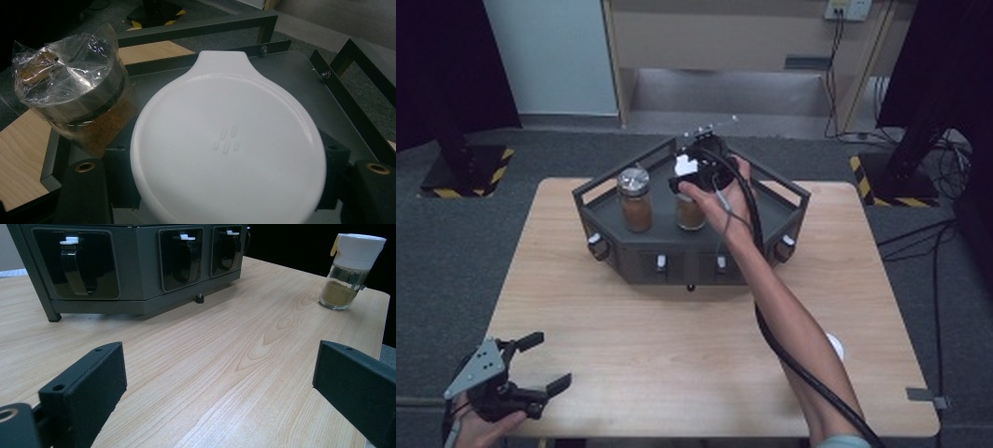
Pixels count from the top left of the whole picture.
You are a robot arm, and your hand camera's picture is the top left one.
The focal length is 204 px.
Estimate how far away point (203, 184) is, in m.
0.073
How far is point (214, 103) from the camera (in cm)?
8.8
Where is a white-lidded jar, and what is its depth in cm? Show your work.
Pixel: (228, 149)
Edges: (132, 137), (320, 137)
Size in pixels = 320 - 132 = 188 px
Actual size: about 7.4 cm
Distance = focal length * actual size / size in pixels = 204 * 7.4 / 188 = 8.0 cm
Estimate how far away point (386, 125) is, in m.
1.062
